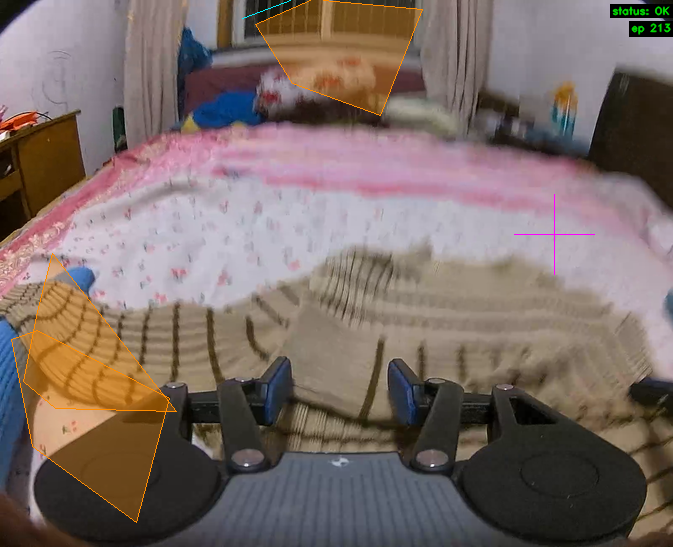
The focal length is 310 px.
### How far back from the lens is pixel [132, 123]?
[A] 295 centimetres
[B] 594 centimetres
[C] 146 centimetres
C

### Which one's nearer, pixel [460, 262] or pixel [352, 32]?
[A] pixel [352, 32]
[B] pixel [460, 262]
B

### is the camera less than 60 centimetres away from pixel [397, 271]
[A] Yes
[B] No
A

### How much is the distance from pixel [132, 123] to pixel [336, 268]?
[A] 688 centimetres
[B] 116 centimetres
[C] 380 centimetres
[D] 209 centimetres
D

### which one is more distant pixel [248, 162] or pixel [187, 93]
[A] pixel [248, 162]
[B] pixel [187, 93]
B

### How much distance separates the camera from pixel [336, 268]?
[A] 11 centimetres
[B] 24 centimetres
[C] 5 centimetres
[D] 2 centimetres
B

